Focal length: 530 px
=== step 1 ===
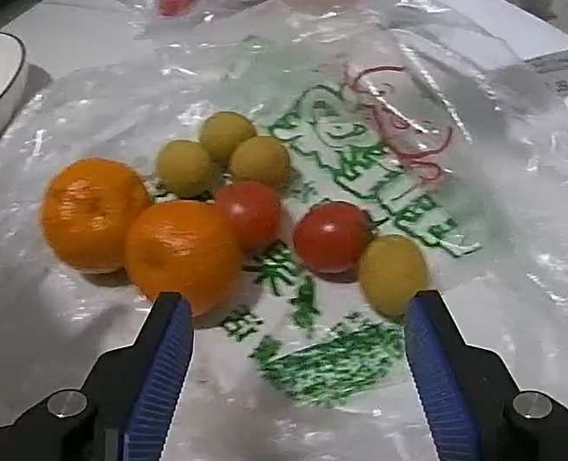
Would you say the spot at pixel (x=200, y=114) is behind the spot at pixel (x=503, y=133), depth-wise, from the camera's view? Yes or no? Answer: yes
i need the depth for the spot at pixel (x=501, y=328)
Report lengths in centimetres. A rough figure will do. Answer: Looks like 17 centimeters.
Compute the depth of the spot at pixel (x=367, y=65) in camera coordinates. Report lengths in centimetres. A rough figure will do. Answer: About 23 centimeters from the camera.
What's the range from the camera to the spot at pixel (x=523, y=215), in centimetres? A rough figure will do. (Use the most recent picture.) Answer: Around 18 centimeters.
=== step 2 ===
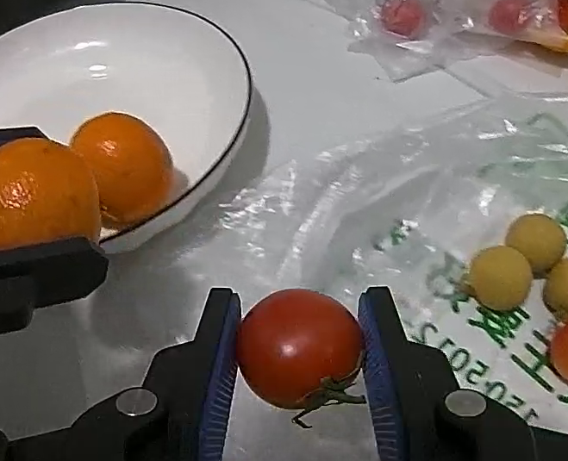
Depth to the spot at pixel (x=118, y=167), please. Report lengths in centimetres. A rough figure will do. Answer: 19 centimeters, roughly.
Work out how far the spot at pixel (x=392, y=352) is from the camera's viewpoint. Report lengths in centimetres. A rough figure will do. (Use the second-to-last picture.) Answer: I'd say 17 centimeters.
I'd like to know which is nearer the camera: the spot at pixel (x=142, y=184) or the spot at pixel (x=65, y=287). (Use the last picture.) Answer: The spot at pixel (x=65, y=287) is closest.
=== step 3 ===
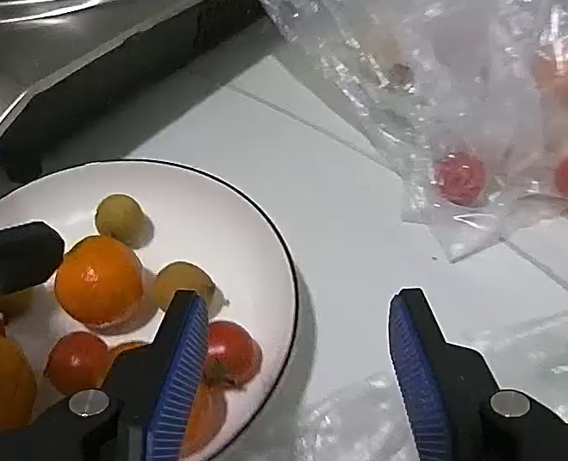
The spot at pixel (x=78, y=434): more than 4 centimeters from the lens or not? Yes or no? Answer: yes
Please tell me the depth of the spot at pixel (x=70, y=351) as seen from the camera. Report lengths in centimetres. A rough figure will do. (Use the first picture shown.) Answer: Looks like 18 centimeters.
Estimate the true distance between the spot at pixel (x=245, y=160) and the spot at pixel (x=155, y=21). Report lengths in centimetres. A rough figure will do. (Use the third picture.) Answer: Somewhere around 10 centimeters.
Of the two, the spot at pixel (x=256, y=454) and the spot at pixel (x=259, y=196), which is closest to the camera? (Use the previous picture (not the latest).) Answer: Closer: the spot at pixel (x=256, y=454)
